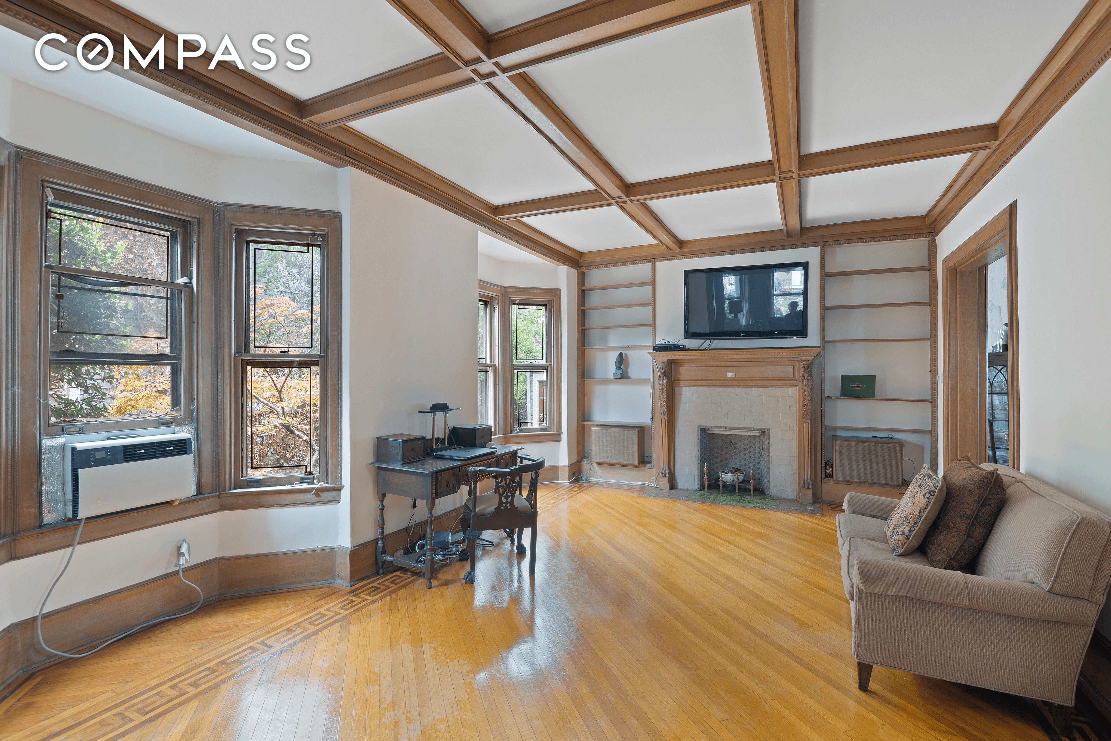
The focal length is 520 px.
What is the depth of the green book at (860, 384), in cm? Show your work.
Edge pixels: (840, 386), (875, 386)
Real size ≈ 36.7 cm
Size in the image = 875 - 840 = 35 px
Distance from the camera = focal length * real size / size in the image = 520 * 36.7 / 35 = 545.3 cm
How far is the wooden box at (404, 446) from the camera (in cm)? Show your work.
Edge pixels: (376, 448), (425, 449)
Real size ≈ 33.8 cm
Size in the image = sqrt((425 - 376)^2 + (449 - 448)^2) = 49 px
Distance from the camera = focal length * real size / size in the image = 520 * 33.8 / 49 = 358.7 cm
